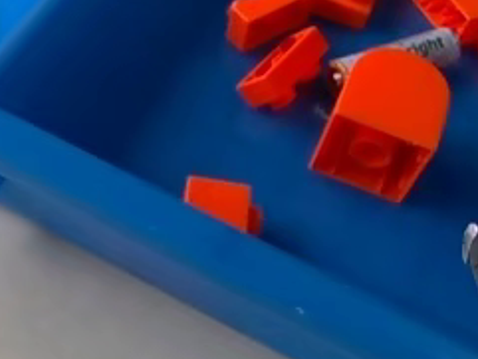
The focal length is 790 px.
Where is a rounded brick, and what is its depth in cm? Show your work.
Position in the image: (393, 56)
Edges: (359, 190), (414, 51)
Span in the image = sqrt((414 - 359)^2 + (190 - 51)^2) = 149 px
True span: about 4.4 cm
Depth = focal length * true span / span in the image = 790 * 4.4 / 149 = 23.3 cm
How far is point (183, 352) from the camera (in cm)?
21.5
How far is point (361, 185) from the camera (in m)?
0.238
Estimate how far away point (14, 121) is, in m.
0.184
